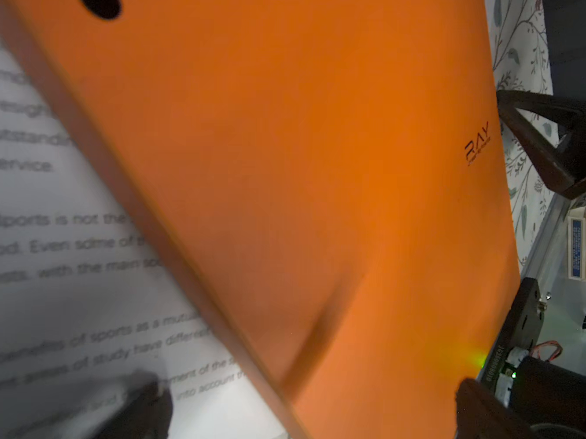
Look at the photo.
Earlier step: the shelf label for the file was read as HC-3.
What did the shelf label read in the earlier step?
HC-3
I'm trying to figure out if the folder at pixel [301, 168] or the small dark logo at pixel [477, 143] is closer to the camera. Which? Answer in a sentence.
The folder is the nearer one.
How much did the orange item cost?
The photo doesn't show what it cost, so I can't tell.
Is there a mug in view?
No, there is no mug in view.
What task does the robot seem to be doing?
It seems to be handling an orange file or folder next to a printed sheet of paper.
